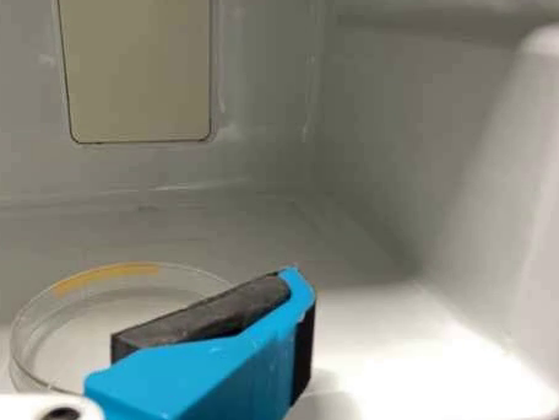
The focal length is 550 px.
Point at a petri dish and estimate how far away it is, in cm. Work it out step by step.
Pixel: (59, 338)
Edges: (11, 377), (171, 263)
Size in the image = sqrt((171 - 11)^2 + (377 - 263)^2) = 196 px
Physical size ≈ 9.0 cm
Depth = focal length * physical size / size in the image = 550 * 9.0 / 196 = 25.3 cm
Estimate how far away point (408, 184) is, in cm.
32.7
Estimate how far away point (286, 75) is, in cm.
43.7
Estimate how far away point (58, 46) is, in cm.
39.3
